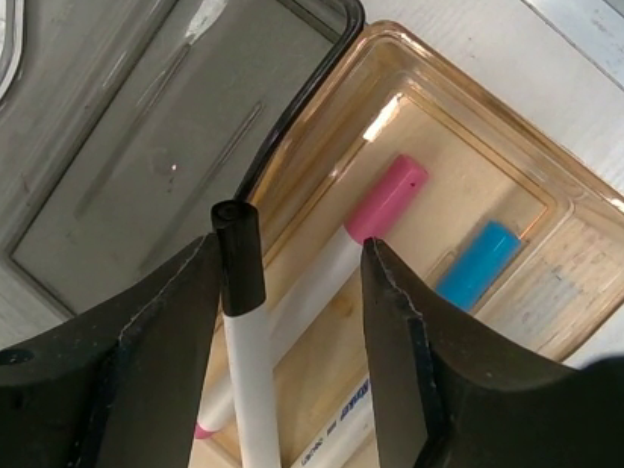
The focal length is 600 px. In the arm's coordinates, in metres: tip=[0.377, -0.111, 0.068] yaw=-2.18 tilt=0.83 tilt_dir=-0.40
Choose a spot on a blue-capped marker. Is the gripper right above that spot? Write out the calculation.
Blue-capped marker: pixel (488, 255)
Spot straight below the gripper: (330, 224)
Offset right in the image ~ 0.052 m
Offset up in the image ~ -0.008 m
Image right, in the arm's axes = (cos(yaw), sin(yaw)) = (cos(-2.18), sin(-2.18)) = (-0.572, -0.820)
Image up, in the arm's axes = (-sin(yaw), cos(yaw)) = (0.820, -0.572)
Move = offset right * image right + offset up * image up = 0.052 * (-0.572, -0.820) + (-0.008) * (0.820, -0.572) = (-0.036, -0.038) m
Goal = tip + move = (0.377, -0.111) + (-0.036, -0.038) = (0.341, -0.149) m
Distance to move = sqrt((-0.036)**2 + (-0.038)**2) = 0.052 m
Lined up (within 0.02 m)? 0.052 >= 0.02, so no
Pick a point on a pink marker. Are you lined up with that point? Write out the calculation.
Pink marker: pixel (394, 193)
Spot straight below the gripper: (330, 224)
Offset right in the image ~ 0.022 m
Offset up in the image ~ 0.012 m
Image right, in the arm's axes = (cos(yaw), sin(yaw)) = (cos(-2.18), sin(-2.18)) = (-0.572, -0.820)
Image up, in the arm's axes = (-sin(yaw), cos(yaw)) = (0.820, -0.572)
Move = offset right * image right + offset up * image up = 0.022 * (-0.572, -0.820) + 0.012 * (0.820, -0.572) = (-0.003, -0.025) m
Goal = tip + move = (0.377, -0.111) + (-0.003, -0.025) = (0.374, -0.136) m
Distance to move = sqrt((-0.003)**2 + (-0.025)**2) = 0.025 m
Lined up (within 0.02 m)? 0.025 >= 0.02, so no
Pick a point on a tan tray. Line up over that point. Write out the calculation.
Tan tray: pixel (394, 99)
Spot straight below the gripper: (330, 224)
Offset right in the image ~ 0.021 m
Offset up in the image ~ 0.042 m
Image right, in the arm's axes = (cos(yaw), sin(yaw)) = (cos(-2.18), sin(-2.18)) = (-0.572, -0.820)
Image up, in the arm's axes = (-sin(yaw), cos(yaw)) = (0.820, -0.572)
Move = offset right * image right + offset up * image up = 0.021 * (-0.572, -0.820) + 0.042 * (0.820, -0.572) = (0.022, -0.041) m
Goal = tip + move = (0.377, -0.111) + (0.022, -0.041) = (0.399, -0.152) m
Distance to move = sqrt(0.022**2 + (-0.041)**2) = 0.047 m
Lined up already (within 0.02 m)? 0.047 >= 0.02, so no
